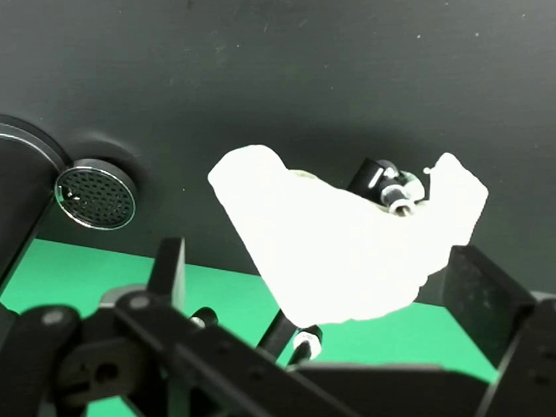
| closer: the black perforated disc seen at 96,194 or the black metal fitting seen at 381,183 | the black metal fitting |
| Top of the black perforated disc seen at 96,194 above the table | 3.4 cm |
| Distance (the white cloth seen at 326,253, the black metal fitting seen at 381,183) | 6.1 cm |
